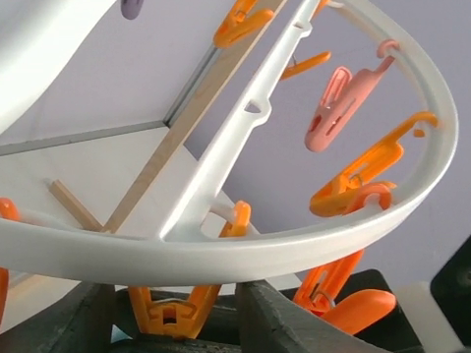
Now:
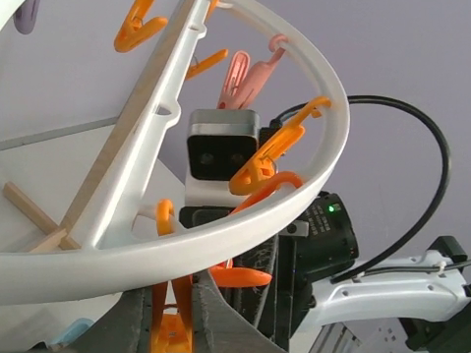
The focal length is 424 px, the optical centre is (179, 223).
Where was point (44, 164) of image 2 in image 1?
[91, 163]
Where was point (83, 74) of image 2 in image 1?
[134, 76]
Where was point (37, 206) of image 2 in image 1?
[83, 205]
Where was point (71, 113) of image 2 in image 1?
[118, 114]
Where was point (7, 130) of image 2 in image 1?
[57, 127]
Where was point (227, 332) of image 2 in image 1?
on the gripper
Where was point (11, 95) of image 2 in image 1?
[65, 93]
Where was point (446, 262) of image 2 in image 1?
out of view
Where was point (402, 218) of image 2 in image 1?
[453, 242]
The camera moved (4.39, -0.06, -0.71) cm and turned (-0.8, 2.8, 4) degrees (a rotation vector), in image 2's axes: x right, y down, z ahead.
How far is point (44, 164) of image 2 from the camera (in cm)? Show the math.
Match in image 1: (91, 163)
Lens distortion: small
Corrected for the turn = (91, 163) rotated by (0.8, -2.8, -4) degrees = (65, 163)
Disparity in x = 65 - 44 = 21 px
Pixels from centre = 65 - 179 = -114 px
Depth = (focal length * move right - pixels from centre * move ahead) / disparity = (424 * 4.39 - (-114) * (-0.71)) / 21 = (1861.36 - 80.94) / 21 = 1780.42 / 21 = 84.8 cm
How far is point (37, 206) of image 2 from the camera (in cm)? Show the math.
Match in image 1: (83, 205)
Lens distortion: small
Corrected for the turn = (83, 205) rotated by (0.8, -2.8, -4) degrees = (60, 206)
Disparity in x = 60 - 37 = 23 px
Pixels from centre = 60 - 179 = -119 px
Depth = (focal length * move right - pixels from centre * move ahead) / disparity = (424 * 4.39 - (-119) * (-0.71)) / 23 = (1861.36 - 84.49) / 23 = 1776.87 / 23 = 77.3 cm
